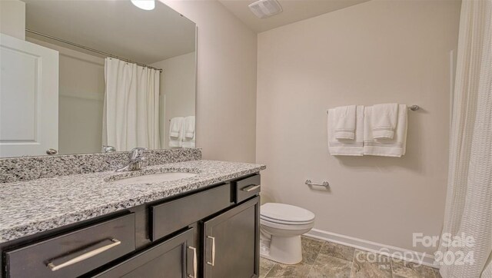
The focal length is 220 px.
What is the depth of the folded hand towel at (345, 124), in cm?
192.5
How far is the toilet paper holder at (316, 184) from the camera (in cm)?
216.0
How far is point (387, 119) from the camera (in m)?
1.768
